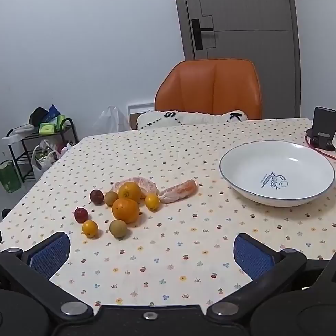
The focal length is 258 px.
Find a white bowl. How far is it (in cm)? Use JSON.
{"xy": [277, 171], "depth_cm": 44.4}
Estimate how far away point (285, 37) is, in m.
1.524
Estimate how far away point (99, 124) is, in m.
1.830
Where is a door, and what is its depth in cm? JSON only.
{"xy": [239, 3], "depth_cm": 147.1}
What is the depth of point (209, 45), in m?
1.672
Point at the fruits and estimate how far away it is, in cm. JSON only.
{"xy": [124, 205], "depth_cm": 38.7}
